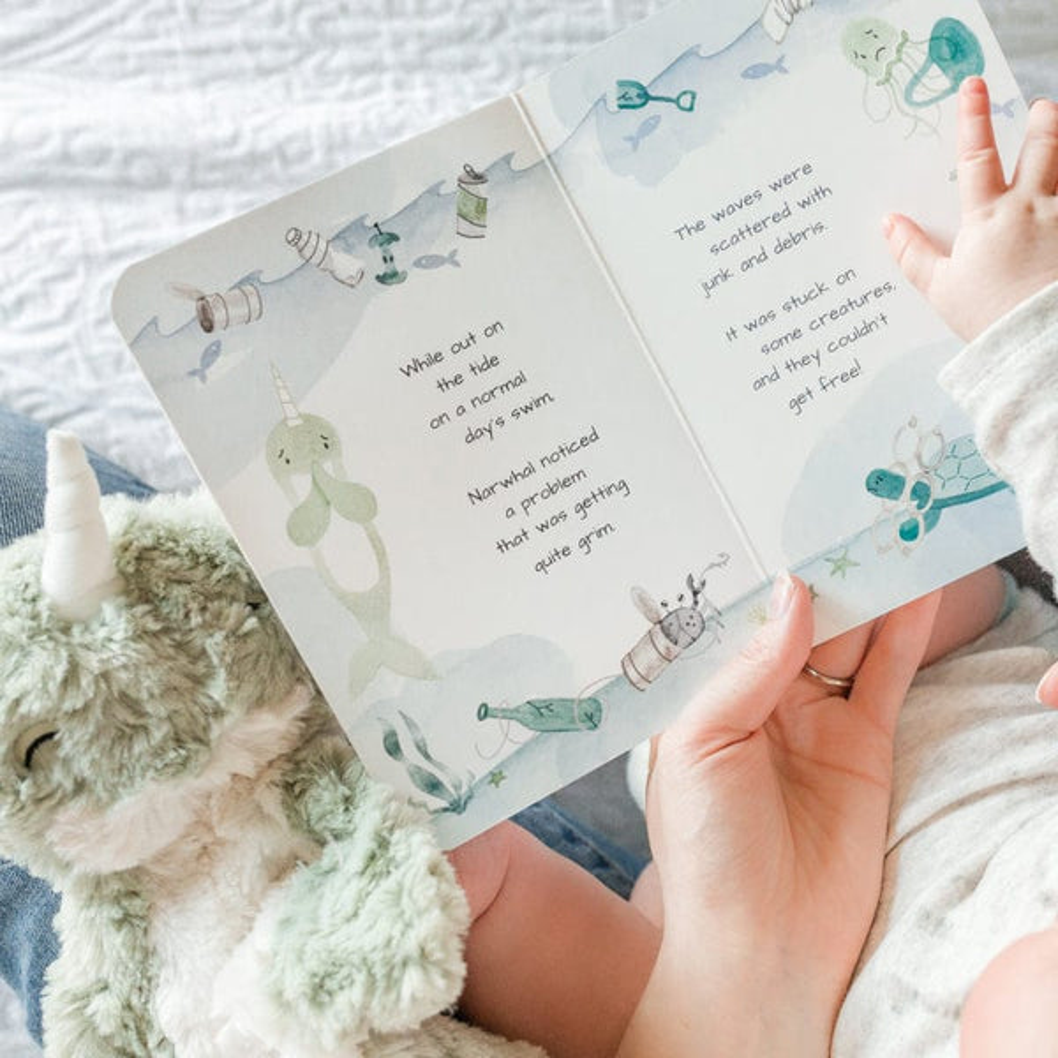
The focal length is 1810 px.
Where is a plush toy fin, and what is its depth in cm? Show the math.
Position in the image: (367, 916)
Opposite edges: (357, 764), (367, 1035)
Span in the image = √((367 − 357)² + (1035 − 764)²) = 271 px
Actual span ≈ 7.6 cm
Distance = focal length × actual span / span in the image = 1810 × 7.6 / 271 = 50.8 cm
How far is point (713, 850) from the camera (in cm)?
56.4
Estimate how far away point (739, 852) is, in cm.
56.4
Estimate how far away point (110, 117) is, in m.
0.696
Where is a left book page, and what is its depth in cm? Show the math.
Position in the image: (438, 455)
Opposite edges: (316, 186), (581, 773)
Span in the image = √((581 − 316)² + (773 − 186)²) = 644 px
Actual span ≈ 19.3 cm
Distance = focal length × actual span / span in the image = 1810 × 19.3 / 644 = 54.2 cm
